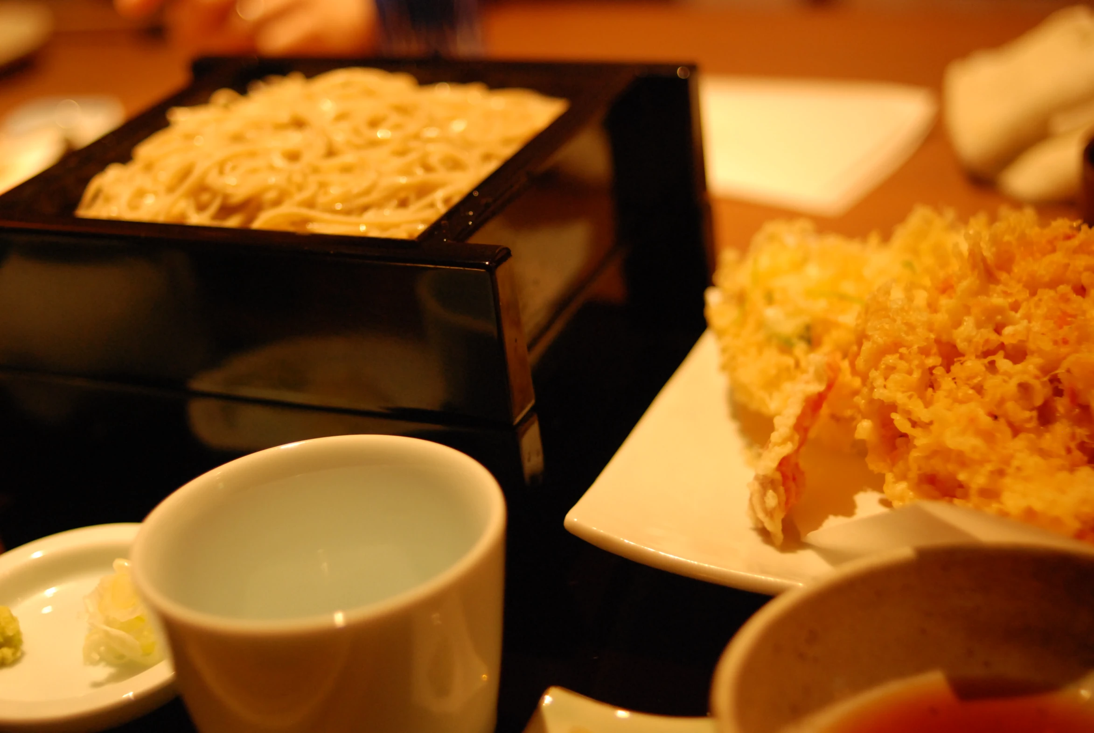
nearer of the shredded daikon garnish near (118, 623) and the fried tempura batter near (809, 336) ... The shredded daikon garnish
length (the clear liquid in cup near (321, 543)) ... 74 mm
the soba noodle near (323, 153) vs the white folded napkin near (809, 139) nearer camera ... The soba noodle
